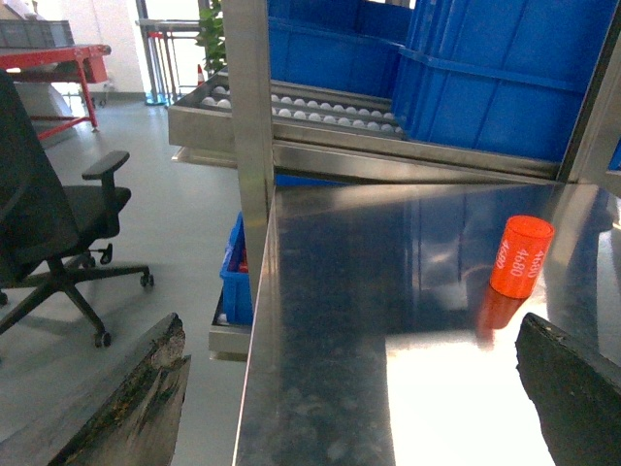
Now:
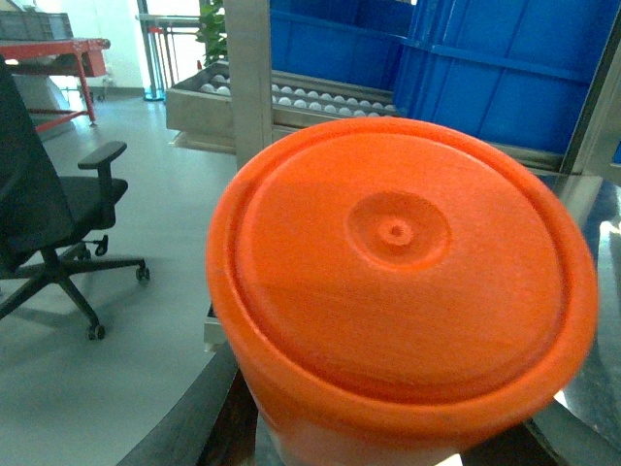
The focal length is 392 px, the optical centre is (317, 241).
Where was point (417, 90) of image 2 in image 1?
[415, 101]
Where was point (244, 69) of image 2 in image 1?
[244, 87]
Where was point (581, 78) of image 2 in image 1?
[576, 88]
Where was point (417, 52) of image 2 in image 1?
[414, 64]
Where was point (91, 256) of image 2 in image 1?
[96, 264]
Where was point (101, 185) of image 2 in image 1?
[105, 194]
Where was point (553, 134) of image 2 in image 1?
[549, 143]
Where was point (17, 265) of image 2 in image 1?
[24, 274]
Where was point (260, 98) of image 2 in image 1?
[260, 115]
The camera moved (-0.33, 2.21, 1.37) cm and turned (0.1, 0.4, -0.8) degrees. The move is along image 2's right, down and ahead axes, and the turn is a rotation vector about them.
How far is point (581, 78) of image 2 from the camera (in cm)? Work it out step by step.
Match in image 1: (576, 88)
Lens distortion: small
Without the rotation = (576, 88) rotated by (-0.1, -0.4, 0.8) degrees = (574, 93)
Shift in y = 93 - 78 = 15 px
Pixels from centre = 93 - 241 = -148 px
Depth = (focal length · move down - pixels from centre · move ahead) / shift = (392 · 2.21 - (-148) · 1.37) / 15 = (866.32 - (-202.76)) / 15 = 1069.08 / 15 = 71.3 cm
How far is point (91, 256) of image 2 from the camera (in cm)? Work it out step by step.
Match in image 1: (96, 264)
Lens distortion: small
Without the rotation = (96, 264) rotated by (-0.1, -0.4, 0.8) degrees = (92, 262)
Shift in y = 262 - 256 = 6 px, too small to triangulate
Depth ≈ 182.9 cm
